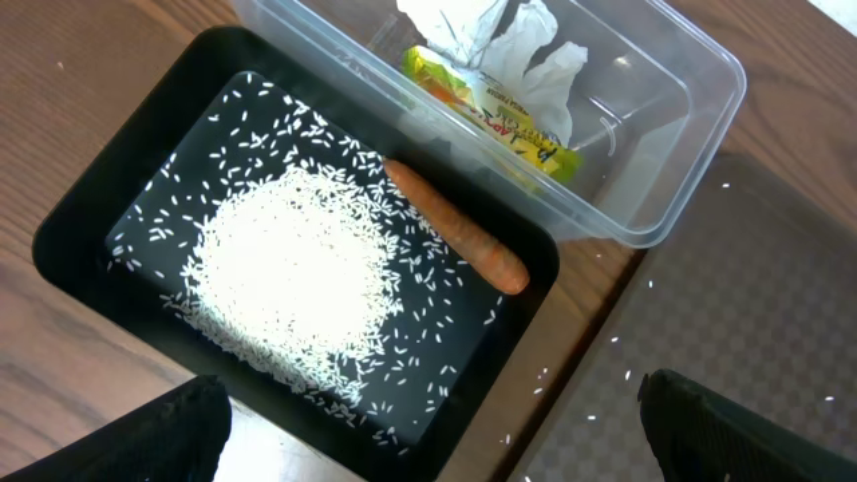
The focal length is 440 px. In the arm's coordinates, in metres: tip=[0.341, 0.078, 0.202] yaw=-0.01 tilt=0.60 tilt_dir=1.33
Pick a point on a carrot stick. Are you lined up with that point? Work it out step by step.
Carrot stick: pixel (484, 252)
Spot straight below the gripper: (382, 327)
Error right in the picture ≈ 0.064 m
Error up in the picture ≈ 0.051 m
Picture right, in the arm's axes = (cos(yaw), sin(yaw)) = (cos(-0.01), sin(-0.01)) = (1.000, -0.010)
Picture up, in the arm's axes = (-sin(yaw), cos(yaw)) = (0.010, 1.000)
Move = error right × picture right + error up × picture up = 0.064 × (1.000, -0.010) + 0.051 × (0.010, 1.000) = (0.065, 0.050) m
Target = tip + move = (0.341, 0.078) + (0.065, 0.050) = (0.406, 0.128) m
Length of the move = √(0.065² + 0.050²) = 0.082 m
Lined up (within 0.02 m)? 0.082 ≥ 0.02, so no
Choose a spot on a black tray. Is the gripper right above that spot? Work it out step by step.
Black tray: pixel (94, 214)
Spot straight below the gripper: (382, 327)
Error right in the picture ≈ -0.182 m
Error up in the picture ≈ 0.070 m
Picture right, in the arm's axes = (cos(yaw), sin(yaw)) = (cos(-0.01), sin(-0.01)) = (1.000, -0.010)
Picture up, in the arm's axes = (-sin(yaw), cos(yaw)) = (0.010, 1.000)
Move = error right × picture right + error up × picture up = -0.182 × (1.000, -0.010) + 0.070 × (0.010, 1.000) = (-0.181, 0.072) m
Target = tip + move = (0.341, 0.078) + (-0.181, 0.072) = (0.160, 0.150) m
Length of the move = √((-0.181)² + 0.072²) = 0.195 m
Lined up (within 0.02 m)? 0.195 ≥ 0.02, so no
